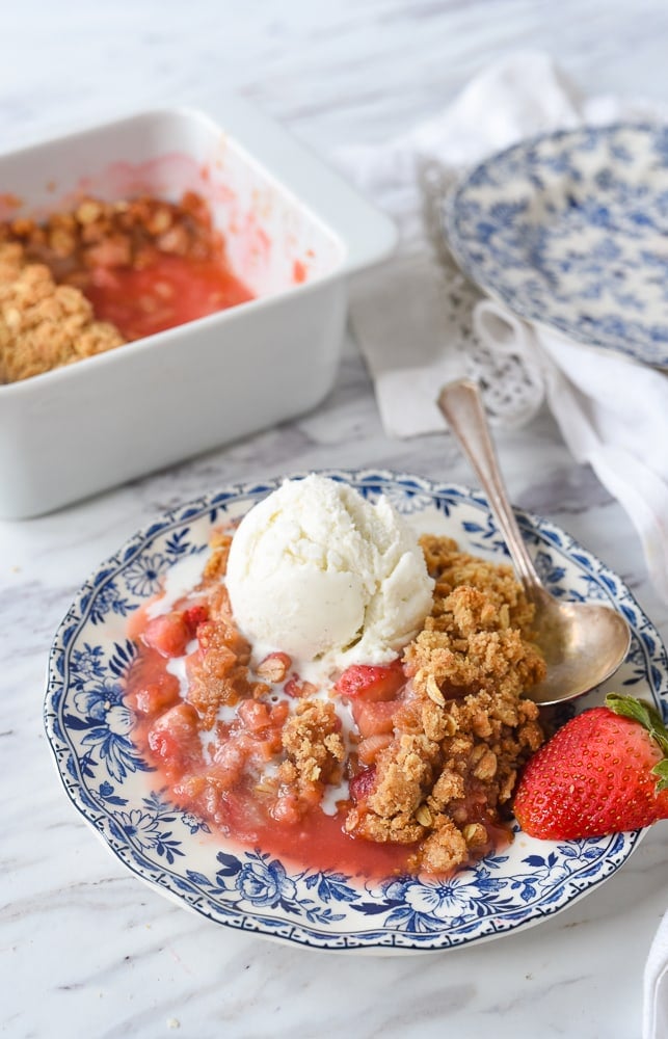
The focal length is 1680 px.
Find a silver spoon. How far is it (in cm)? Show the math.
Location: (557, 622)
Edge pixels: (448, 385), (594, 685)
Apparent span = sqrt((594 - 448)^2 + (685 - 385)^2) = 334 px
Physical span: about 11.0 cm
Depth = focal length * physical span / apparent span = 1680 * 11.0 / 334 = 55.3 cm
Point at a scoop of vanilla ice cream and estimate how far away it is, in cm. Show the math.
Location: (328, 576)
Edge pixels: (235, 536), (426, 615)
Apparent span = sqrt((426 - 235)^2 + (615 - 536)^2) = 207 px
Physical span: about 6.6 cm
Depth = focal length * physical span / apparent span = 1680 * 6.6 / 207 = 53.6 cm
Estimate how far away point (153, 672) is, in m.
0.548
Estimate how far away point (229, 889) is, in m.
0.488
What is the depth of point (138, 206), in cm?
72.2
